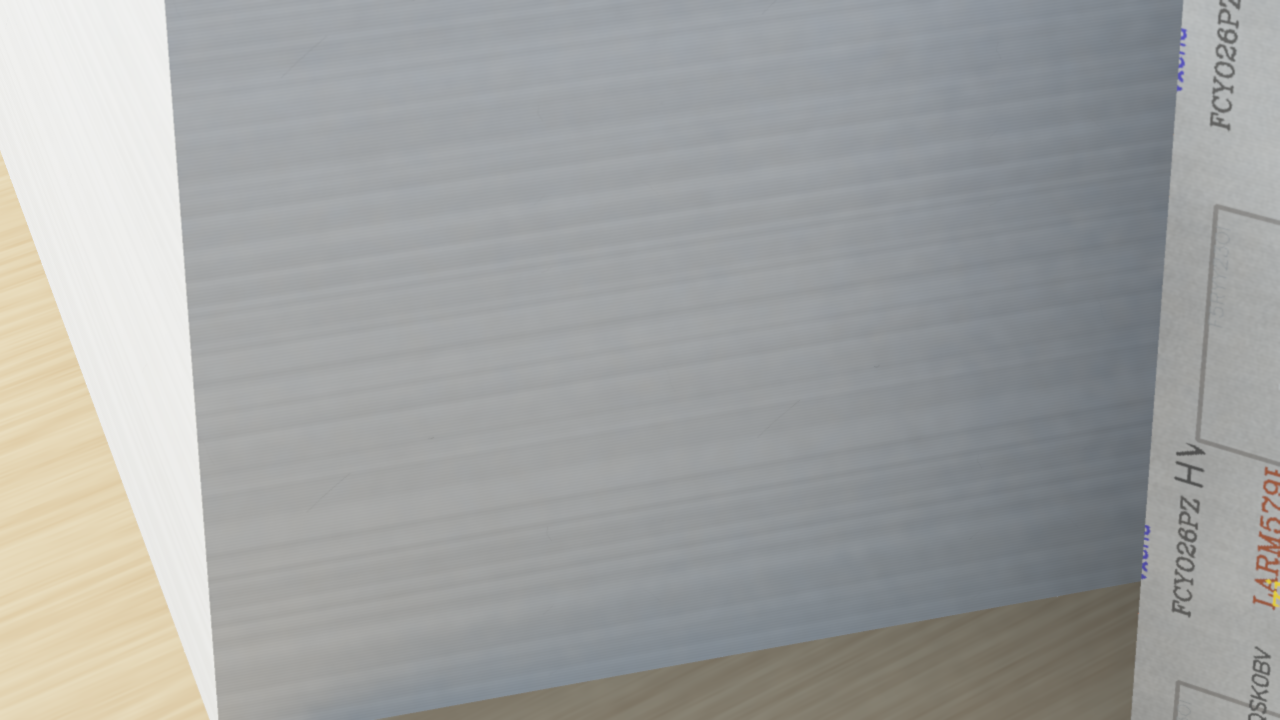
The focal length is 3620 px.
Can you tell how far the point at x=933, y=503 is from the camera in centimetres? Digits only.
69.3
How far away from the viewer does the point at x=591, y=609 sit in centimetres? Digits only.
68.0
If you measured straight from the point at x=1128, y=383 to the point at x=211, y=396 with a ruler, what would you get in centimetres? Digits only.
17.9
